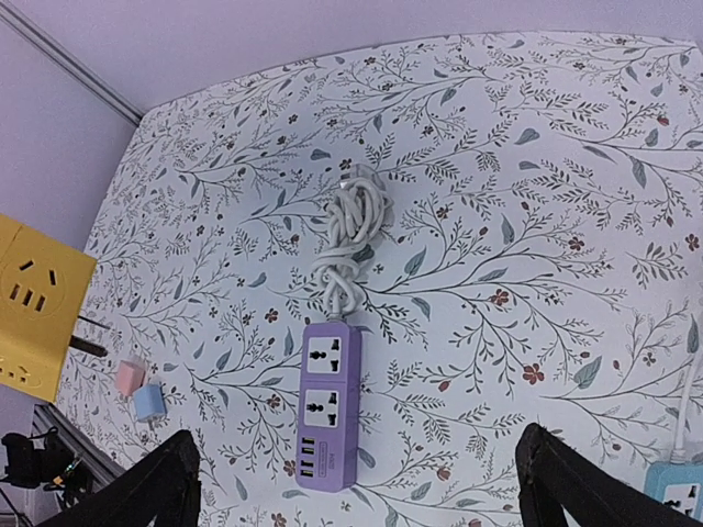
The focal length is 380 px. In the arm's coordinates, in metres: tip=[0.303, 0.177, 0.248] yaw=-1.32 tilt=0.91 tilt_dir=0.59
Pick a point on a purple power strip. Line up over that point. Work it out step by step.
Purple power strip: pixel (331, 368)
Where the gripper would land: (466, 422)
Gap right in the picture: about -0.114 m
Gap up in the picture: about 0.055 m
Picture right, in the arm's axes = (cos(yaw), sin(yaw)) = (cos(-1.32), sin(-1.32)) = (0.248, -0.969)
Picture up, in the arm's axes = (-sin(yaw), cos(yaw)) = (0.969, 0.248)
Move = gap right * picture right + gap up * picture up = -0.114 * (0.248, -0.969) + 0.055 * (0.969, 0.248) = (0.025, 0.124) m
New position = tip + move = (0.303, 0.177) + (0.025, 0.124) = (0.328, 0.301) m
Distance to move = sqrt(0.025^2 + 0.124^2) = 0.126 m
Lined up to begin with (within 0.02 m)? 0.126 >= 0.02, so no
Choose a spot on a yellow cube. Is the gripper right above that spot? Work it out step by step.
Yellow cube: pixel (45, 275)
Where the gripper would land: (466, 422)
Gap right in the picture: about -0.124 m
Gap up in the picture: about 0.057 m
Picture right, in the arm's axes = (cos(yaw), sin(yaw)) = (cos(-1.32), sin(-1.32)) = (0.248, -0.969)
Picture up, in the arm's axes = (-sin(yaw), cos(yaw)) = (0.969, 0.248)
Move = gap right * picture right + gap up * picture up = -0.124 * (0.248, -0.969) + 0.057 * (0.969, 0.248) = (0.024, 0.134) m
New position = tip + move = (0.303, 0.177) + (0.024, 0.134) = (0.327, 0.311) m
Distance to move = sqrt(0.024^2 + 0.134^2) = 0.136 m
Lined up (within 0.02 m)? 0.136 >= 0.02, so no
